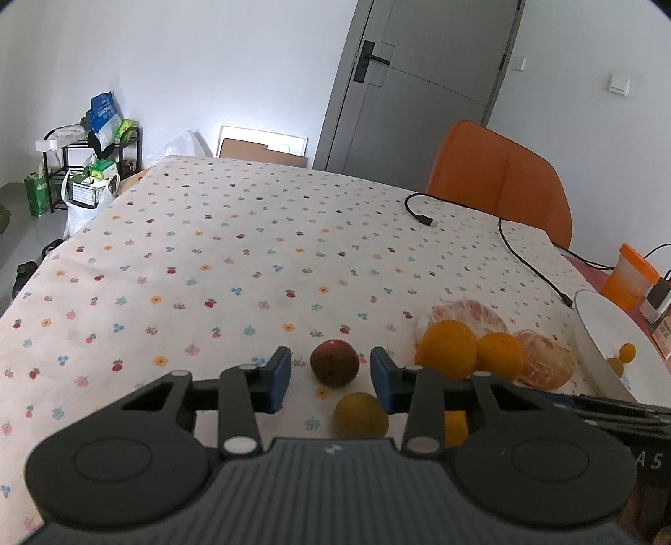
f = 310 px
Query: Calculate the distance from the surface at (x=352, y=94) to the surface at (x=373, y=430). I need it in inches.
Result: Estimated: 62.4 in.
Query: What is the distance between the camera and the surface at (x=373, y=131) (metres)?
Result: About 1.482 m.
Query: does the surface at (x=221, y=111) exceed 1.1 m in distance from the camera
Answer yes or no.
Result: yes
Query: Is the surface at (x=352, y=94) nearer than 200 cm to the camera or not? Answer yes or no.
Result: yes
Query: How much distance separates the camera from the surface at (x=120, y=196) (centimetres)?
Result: Maybe 26.4 cm.
